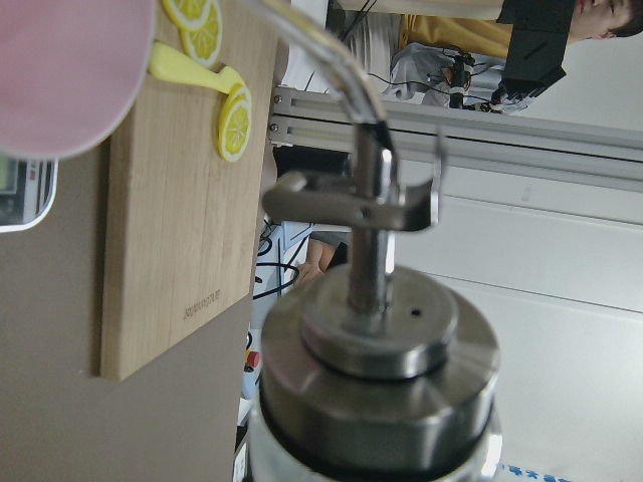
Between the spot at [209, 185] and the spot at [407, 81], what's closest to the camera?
the spot at [209, 185]
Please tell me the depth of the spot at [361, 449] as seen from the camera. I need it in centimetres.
13.8cm
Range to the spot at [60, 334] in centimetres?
28.8cm
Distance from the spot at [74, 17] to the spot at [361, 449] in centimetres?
14.6cm
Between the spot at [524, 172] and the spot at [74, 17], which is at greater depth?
the spot at [524, 172]
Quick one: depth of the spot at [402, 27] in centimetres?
147.1cm
